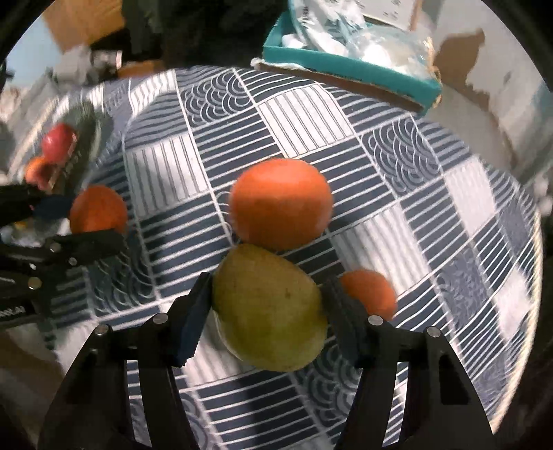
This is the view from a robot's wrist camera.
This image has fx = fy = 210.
Q1. Which direction, right or left, would a robot push the yellow-green pear at (x=270, y=308) to get it to the small orange fruit at (x=370, y=291)?
A1. right

Q2. In comparison with the small orange fruit at (x=370, y=291), is the big shiny orange ball-shaped fruit at (x=281, y=203) positioned left or right in the photo?
A2. left

Q3. If the gripper fingers can only open to 8.1 centimeters, is the big shiny orange ball-shaped fruit at (x=281, y=203) narrow enough to fit between them? Write 1 for yes and 0 for no.
A3. 1

Q4. Tell me whether the big shiny orange ball-shaped fruit at (x=281, y=203) needs to go down or up in the image to reach the small orange fruit at (x=370, y=291).
A4. down

Q5. in the photo, does the yellow-green pear at (x=270, y=308) have to go down or up to get to the big shiny orange ball-shaped fruit at (x=281, y=203)?
A5. up

